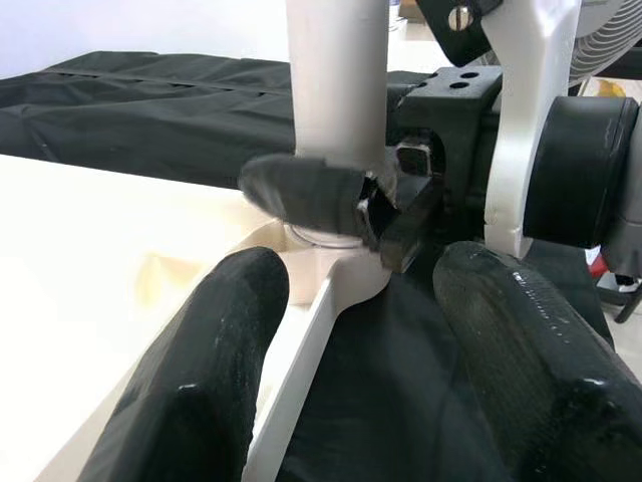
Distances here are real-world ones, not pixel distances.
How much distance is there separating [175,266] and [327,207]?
0.130m

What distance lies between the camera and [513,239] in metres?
0.121

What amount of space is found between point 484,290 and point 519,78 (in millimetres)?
60

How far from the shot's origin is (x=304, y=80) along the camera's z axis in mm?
156

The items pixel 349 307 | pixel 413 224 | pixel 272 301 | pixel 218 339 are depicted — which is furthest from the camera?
pixel 349 307

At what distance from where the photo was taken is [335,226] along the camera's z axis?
5.53 inches

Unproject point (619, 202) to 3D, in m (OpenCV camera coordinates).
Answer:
(0.081, -0.010, 0.112)

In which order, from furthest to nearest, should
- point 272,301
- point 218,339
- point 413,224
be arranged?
1. point 413,224
2. point 272,301
3. point 218,339

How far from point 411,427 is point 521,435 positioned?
98mm

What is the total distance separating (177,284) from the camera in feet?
0.744

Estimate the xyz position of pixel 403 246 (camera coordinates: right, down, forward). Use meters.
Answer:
(0.023, 0.002, 0.121)

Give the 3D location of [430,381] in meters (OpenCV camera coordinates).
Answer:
(0.044, 0.058, 0.168)

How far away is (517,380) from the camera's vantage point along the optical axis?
65 mm

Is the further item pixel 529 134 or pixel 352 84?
pixel 352 84

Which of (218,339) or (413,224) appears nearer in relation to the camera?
(218,339)

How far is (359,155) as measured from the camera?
16.4 centimetres

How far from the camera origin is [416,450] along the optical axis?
0.147 metres

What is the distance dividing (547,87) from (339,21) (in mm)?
75

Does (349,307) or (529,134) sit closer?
(529,134)

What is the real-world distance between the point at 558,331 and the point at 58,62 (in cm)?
63.0

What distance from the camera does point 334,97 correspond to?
153 millimetres

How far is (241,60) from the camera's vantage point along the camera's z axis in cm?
51.8

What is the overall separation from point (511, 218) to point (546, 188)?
0.51 inches
